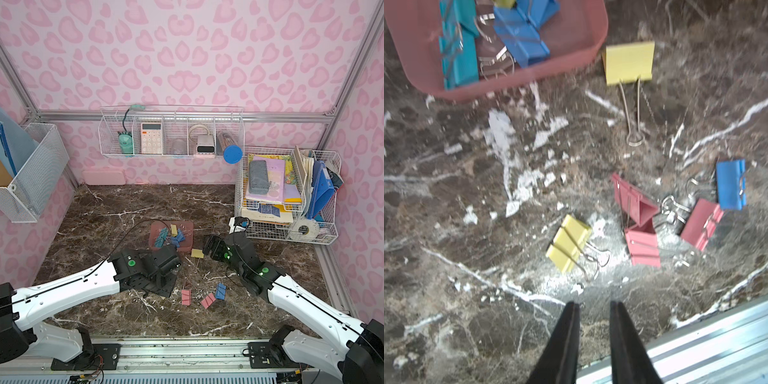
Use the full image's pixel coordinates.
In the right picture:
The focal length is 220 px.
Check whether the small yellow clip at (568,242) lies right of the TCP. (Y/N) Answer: N
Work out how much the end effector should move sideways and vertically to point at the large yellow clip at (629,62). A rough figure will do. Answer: Roughly 4 cm to the right and 10 cm up.
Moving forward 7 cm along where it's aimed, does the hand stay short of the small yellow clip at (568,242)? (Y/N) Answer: Y
